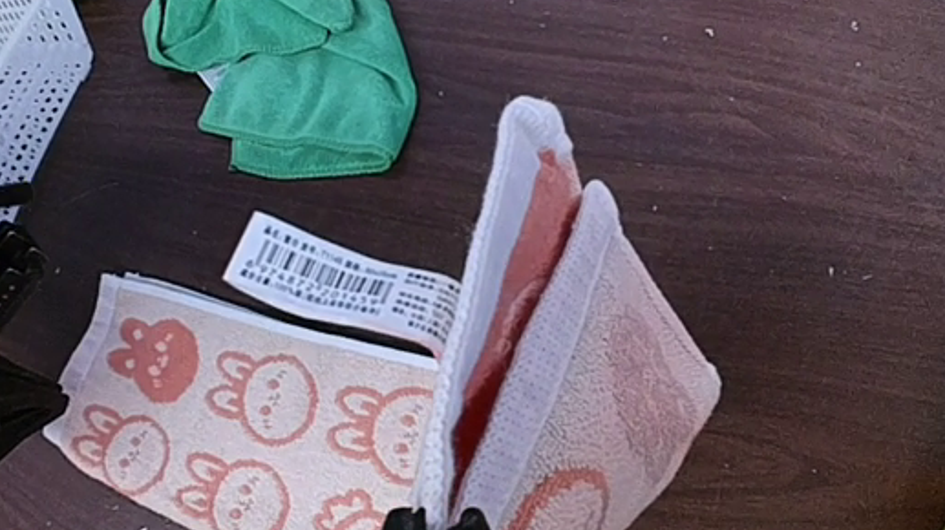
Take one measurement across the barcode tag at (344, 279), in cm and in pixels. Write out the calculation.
Physical size ≈ 4.1 cm
Endpoints: (330, 322), (354, 253)
Apparent size = √((354 − 330)² + (322 − 253)²) = 73 px
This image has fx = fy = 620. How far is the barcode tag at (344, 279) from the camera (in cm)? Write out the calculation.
Depth = focal length × physical size / apparent size = 620 × 4.1 / 73 = 34.8 cm
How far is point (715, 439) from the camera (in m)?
0.26
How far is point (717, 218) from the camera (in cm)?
31.3
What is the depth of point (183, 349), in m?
0.34
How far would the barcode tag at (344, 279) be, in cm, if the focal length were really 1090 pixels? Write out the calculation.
Depth = focal length × physical size / apparent size = 1090 × 4.1 / 73 = 61.2 cm
